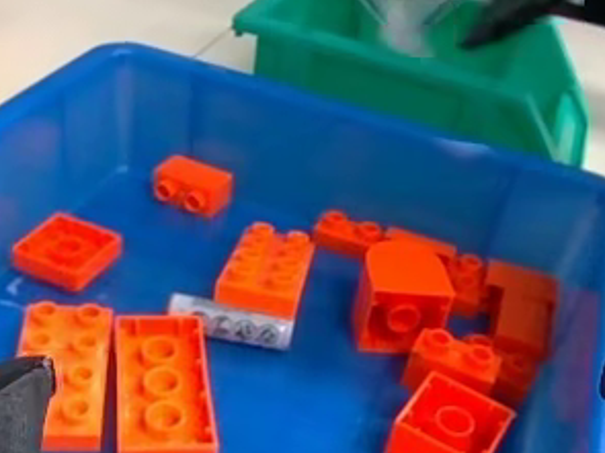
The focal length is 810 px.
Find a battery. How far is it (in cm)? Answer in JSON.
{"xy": [230, 324], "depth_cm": 29.5}
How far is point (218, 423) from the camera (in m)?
0.272
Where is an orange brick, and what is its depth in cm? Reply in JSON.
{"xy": [72, 335], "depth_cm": 28.0}
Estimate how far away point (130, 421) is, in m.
0.258
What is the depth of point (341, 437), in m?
0.274
